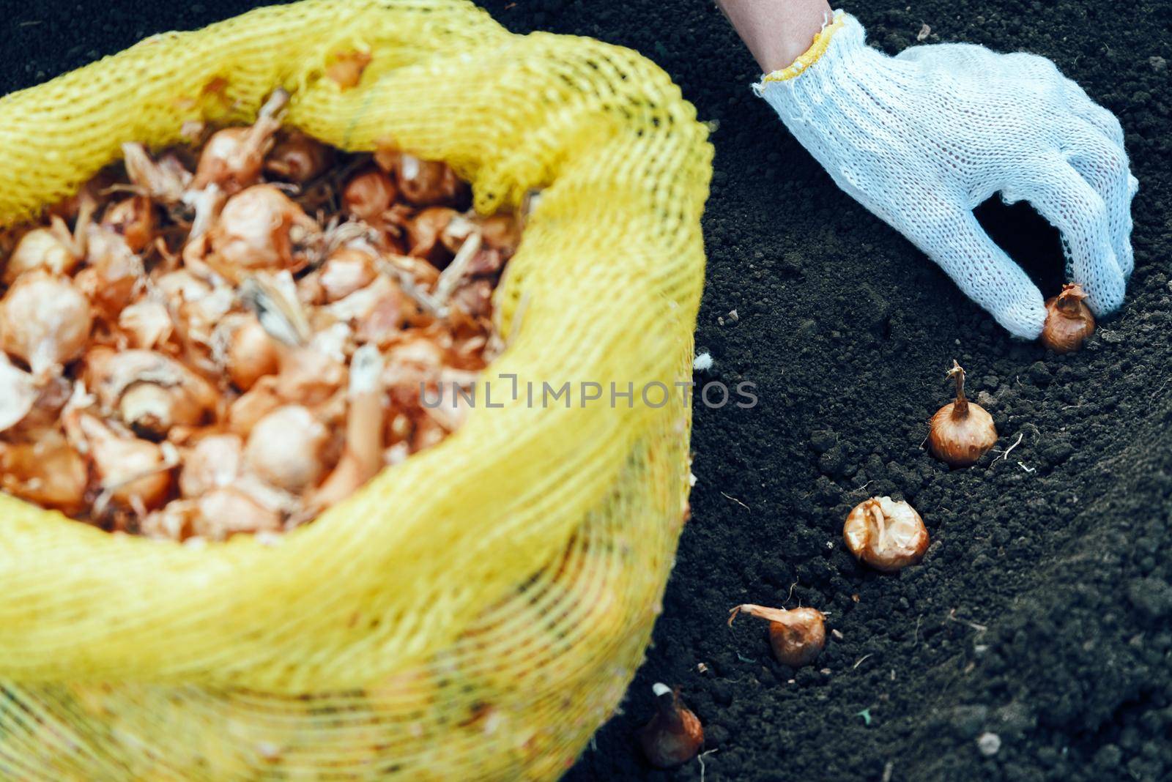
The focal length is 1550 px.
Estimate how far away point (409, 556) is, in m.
0.528
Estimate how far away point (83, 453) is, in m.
0.580
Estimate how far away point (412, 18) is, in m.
0.638
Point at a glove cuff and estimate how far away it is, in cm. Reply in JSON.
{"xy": [820, 47], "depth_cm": 73.6}
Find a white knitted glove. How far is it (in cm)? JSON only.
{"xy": [966, 156], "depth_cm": 73.0}
